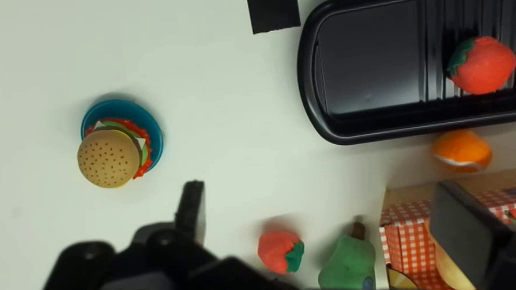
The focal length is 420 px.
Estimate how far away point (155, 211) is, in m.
0.553
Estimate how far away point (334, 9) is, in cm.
39.7
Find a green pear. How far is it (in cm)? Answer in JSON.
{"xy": [348, 264], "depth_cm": 49.9}
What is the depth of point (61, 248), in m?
0.599
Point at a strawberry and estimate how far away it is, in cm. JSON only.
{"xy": [486, 66], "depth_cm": 38.9}
